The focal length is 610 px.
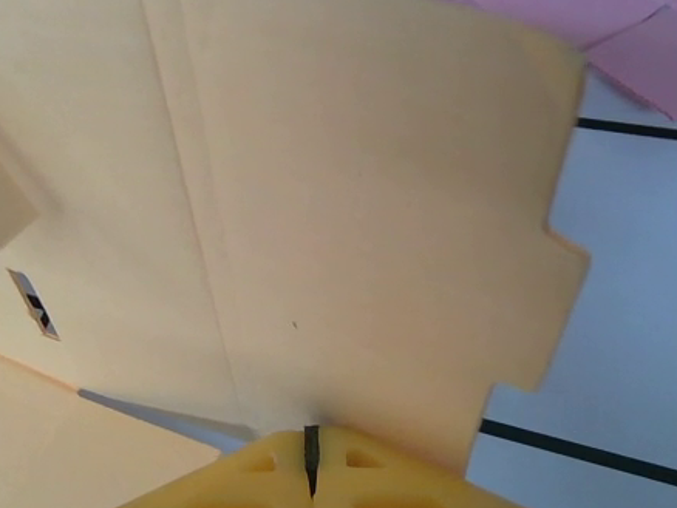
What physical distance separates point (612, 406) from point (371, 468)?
0.114m

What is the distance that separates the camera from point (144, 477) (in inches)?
6.87

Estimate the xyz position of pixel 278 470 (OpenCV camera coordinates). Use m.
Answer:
(-0.008, 0.027, 0.077)

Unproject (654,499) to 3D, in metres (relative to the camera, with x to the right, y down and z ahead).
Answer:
(0.079, 0.062, 0.159)

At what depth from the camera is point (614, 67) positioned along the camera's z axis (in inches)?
7.95

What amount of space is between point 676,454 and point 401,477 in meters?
0.120

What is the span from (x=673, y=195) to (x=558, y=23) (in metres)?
0.071

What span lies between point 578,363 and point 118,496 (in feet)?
0.446

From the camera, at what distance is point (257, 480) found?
74 mm

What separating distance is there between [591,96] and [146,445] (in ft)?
0.582

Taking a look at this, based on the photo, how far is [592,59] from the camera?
0.670 ft

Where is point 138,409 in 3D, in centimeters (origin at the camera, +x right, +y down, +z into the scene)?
(-6.1, 4.7, 18.3)

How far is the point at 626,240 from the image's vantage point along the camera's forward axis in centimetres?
18.3

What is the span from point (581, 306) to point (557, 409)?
30 mm

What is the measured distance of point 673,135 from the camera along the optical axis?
0.631 ft

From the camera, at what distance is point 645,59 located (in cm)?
20.0

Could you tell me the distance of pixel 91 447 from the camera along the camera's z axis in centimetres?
18.0

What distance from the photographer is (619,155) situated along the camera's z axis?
19.3 cm
